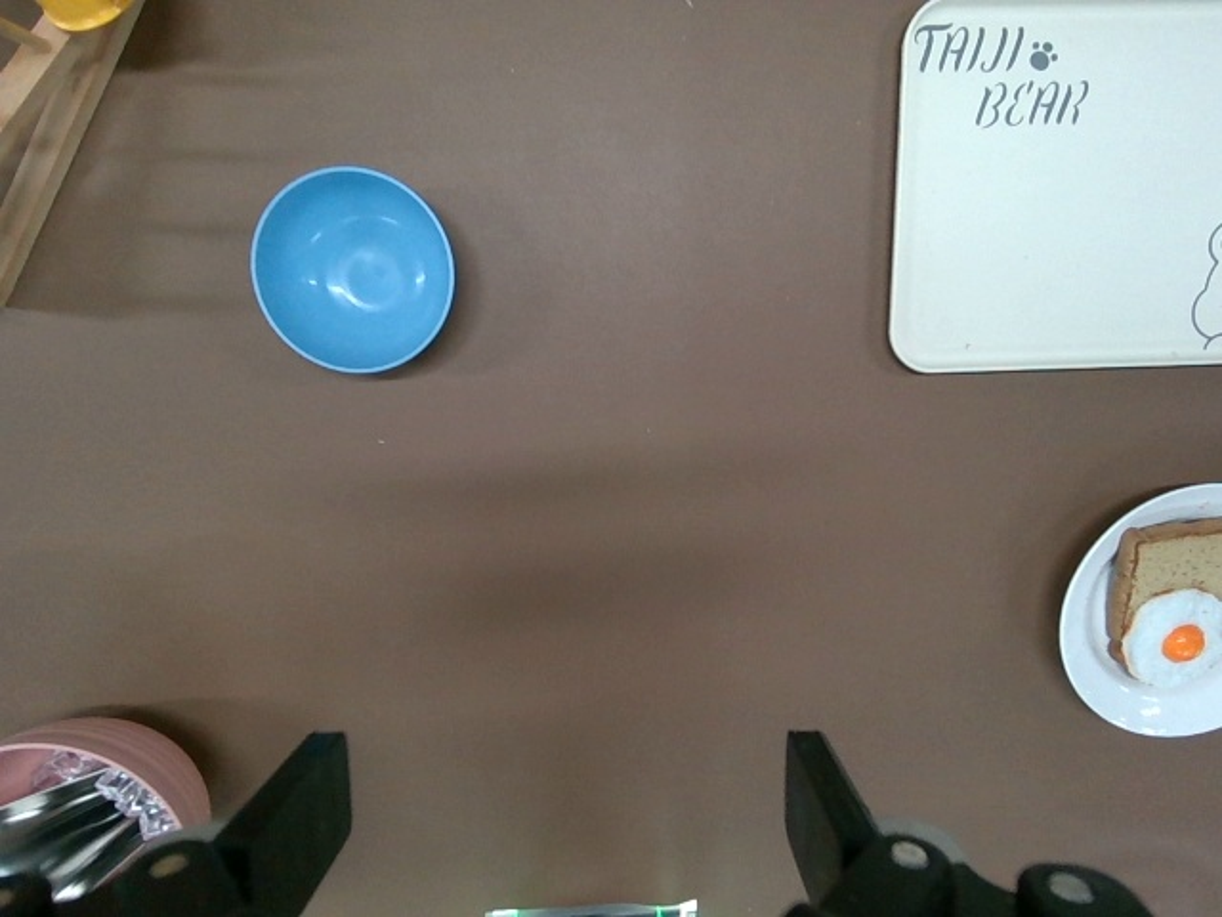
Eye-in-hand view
The blue bowl is roughly thirteen centimetres across.
The plate is at a depth of sixty-two centimetres.
The distance from the cream tray at (x=1032, y=251) to the blue bowl at (x=354, y=268) is fifty centimetres.
